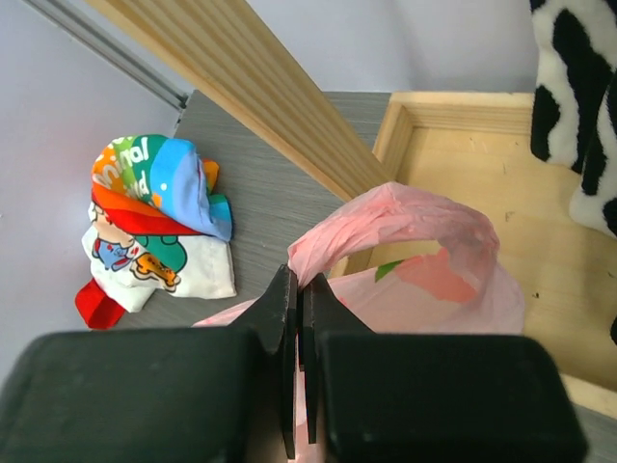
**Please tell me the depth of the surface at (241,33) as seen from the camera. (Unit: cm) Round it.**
Around 19 cm.

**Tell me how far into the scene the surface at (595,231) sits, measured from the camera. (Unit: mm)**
Around 311 mm.

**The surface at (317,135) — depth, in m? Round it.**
Around 0.26 m.

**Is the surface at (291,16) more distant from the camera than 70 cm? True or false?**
False.

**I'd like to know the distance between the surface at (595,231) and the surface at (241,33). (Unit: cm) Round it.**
Around 31 cm.

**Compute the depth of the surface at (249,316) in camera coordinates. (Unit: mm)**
Around 93 mm.

